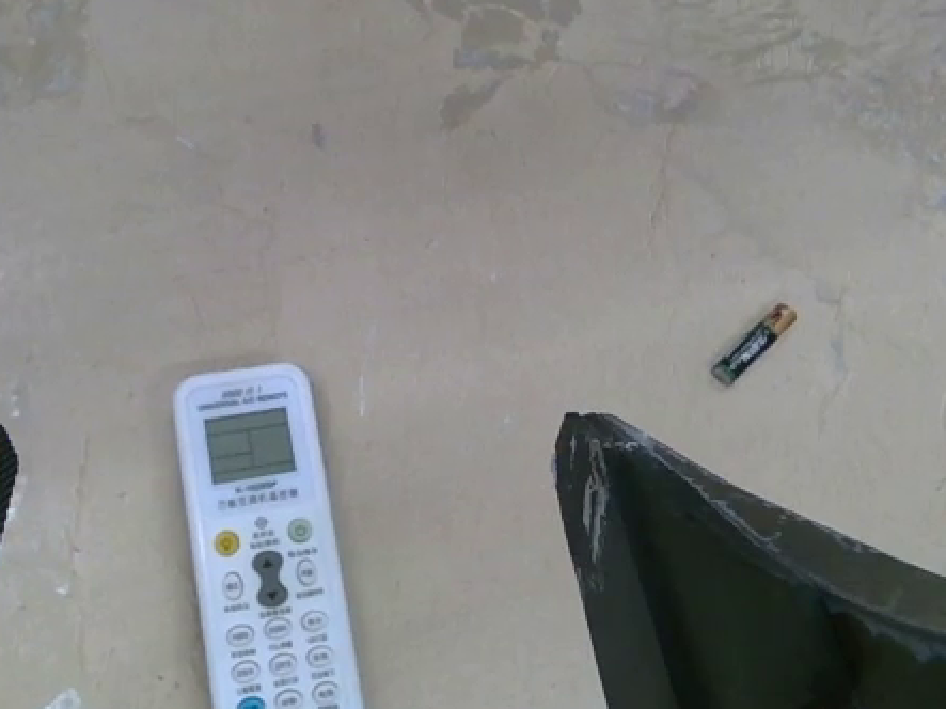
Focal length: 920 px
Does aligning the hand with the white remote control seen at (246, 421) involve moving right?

No

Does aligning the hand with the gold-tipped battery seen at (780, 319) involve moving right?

Yes

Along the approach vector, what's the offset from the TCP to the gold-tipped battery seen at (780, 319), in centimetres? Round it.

16 cm

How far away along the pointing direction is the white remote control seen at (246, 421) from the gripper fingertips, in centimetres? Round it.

10 cm

